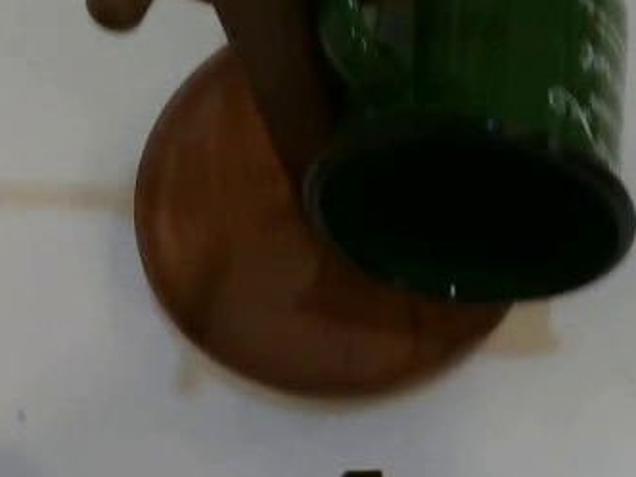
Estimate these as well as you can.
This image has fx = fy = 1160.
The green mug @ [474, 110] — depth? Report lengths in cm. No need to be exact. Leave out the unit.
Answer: 29
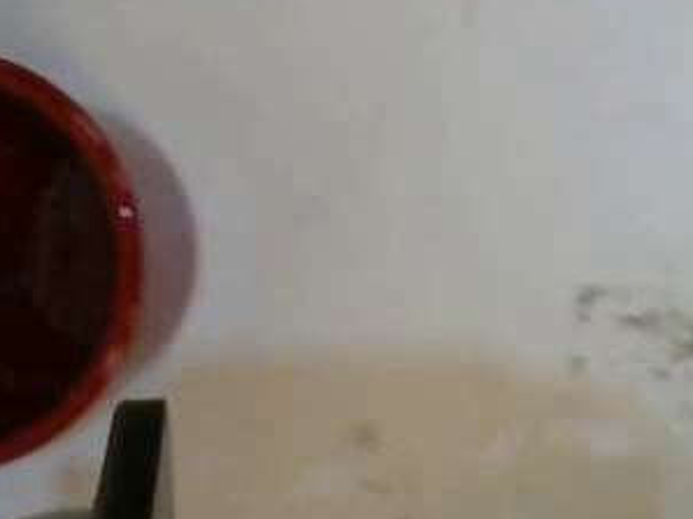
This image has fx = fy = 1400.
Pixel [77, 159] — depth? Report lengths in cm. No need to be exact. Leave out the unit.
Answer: 41
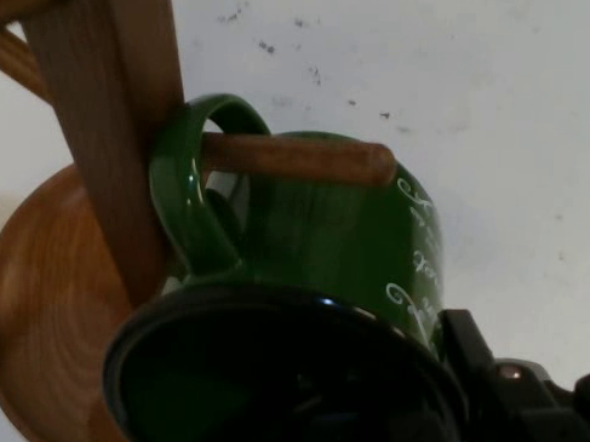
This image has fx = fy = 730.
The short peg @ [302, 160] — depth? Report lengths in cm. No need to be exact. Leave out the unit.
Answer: 16
